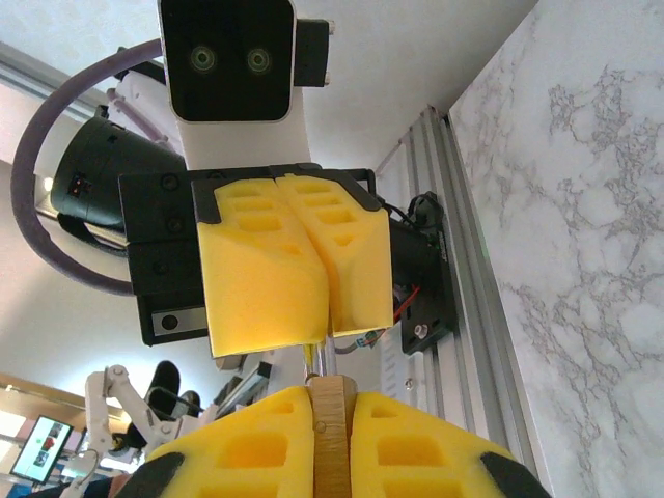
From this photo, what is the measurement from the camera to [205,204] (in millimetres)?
110

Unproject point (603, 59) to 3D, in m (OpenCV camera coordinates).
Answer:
(0.221, -0.157, 0.329)

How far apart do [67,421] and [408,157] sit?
10.193ft

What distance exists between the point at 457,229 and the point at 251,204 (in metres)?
0.355

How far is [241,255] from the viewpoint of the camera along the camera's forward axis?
9.2 centimetres

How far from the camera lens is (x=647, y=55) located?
291mm

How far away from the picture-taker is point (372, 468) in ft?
0.198

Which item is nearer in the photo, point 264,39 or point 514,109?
point 264,39

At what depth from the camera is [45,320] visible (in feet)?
9.195

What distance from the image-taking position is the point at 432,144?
568mm

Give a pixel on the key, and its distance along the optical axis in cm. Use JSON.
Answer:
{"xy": [312, 359], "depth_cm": 9.0}

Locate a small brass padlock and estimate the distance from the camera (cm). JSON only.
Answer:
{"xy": [332, 441], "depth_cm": 7.7}

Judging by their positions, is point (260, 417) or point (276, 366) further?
point (276, 366)

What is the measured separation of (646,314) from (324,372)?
21.6 centimetres

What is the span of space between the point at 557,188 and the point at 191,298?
287 millimetres

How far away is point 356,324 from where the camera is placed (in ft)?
0.300

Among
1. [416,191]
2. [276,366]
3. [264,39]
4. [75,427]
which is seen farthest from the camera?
[75,427]

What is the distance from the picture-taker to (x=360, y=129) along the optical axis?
68.1 centimetres

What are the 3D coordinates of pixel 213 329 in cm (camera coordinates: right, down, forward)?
(-2.9, 1.9, 9.9)
